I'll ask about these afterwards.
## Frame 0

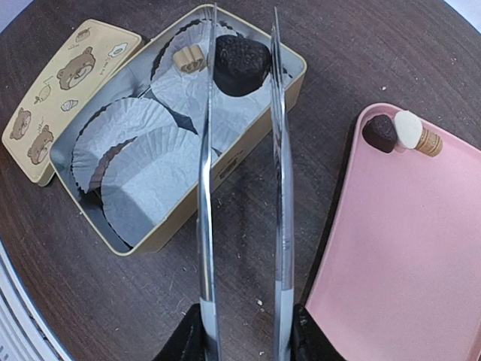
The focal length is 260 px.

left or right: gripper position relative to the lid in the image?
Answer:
Right.
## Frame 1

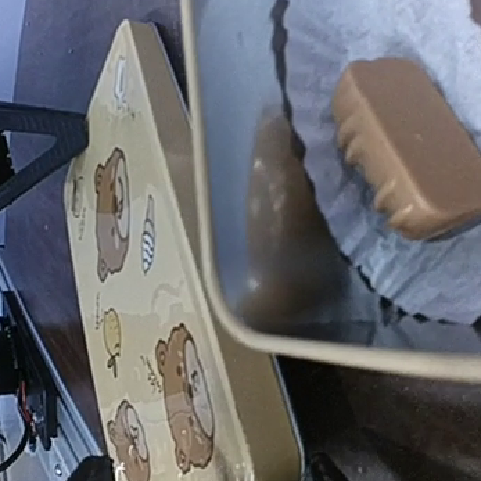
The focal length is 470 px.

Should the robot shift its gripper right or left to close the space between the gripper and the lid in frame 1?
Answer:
Left.
